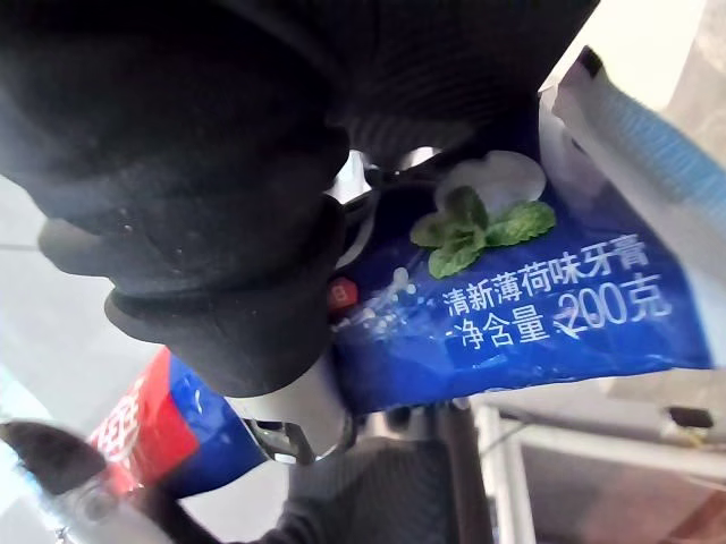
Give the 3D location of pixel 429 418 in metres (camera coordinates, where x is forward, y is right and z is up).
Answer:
(0.112, 0.025, -0.044)

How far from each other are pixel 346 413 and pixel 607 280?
82mm

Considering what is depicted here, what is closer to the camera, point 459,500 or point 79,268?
point 79,268

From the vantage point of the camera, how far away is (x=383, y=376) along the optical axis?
9.8 cm

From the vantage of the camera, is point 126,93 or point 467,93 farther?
point 467,93

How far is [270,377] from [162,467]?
80 mm

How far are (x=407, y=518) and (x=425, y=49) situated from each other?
0.124m

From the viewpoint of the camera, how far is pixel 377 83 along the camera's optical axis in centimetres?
7.3

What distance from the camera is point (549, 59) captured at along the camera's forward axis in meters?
0.072

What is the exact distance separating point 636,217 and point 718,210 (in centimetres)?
1.4

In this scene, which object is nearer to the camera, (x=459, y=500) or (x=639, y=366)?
(x=639, y=366)

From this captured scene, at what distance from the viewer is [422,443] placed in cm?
10.9

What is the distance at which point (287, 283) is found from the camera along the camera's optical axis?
70 millimetres

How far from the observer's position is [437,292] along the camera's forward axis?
9.7 cm

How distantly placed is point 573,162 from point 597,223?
15mm

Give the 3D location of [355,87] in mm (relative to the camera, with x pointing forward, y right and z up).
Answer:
(69, 1, 40)

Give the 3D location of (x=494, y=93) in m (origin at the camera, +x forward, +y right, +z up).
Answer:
(0.078, 0.032, 0.044)

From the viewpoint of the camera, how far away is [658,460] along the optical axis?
72.9 cm

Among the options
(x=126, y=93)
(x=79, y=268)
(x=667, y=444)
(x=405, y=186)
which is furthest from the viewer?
(x=667, y=444)

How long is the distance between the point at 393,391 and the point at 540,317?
4.4 cm

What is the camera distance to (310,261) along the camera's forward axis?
7.3 cm

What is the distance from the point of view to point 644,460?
0.737 m

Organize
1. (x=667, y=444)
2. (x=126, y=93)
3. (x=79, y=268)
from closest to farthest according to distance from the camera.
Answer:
(x=126, y=93)
(x=79, y=268)
(x=667, y=444)
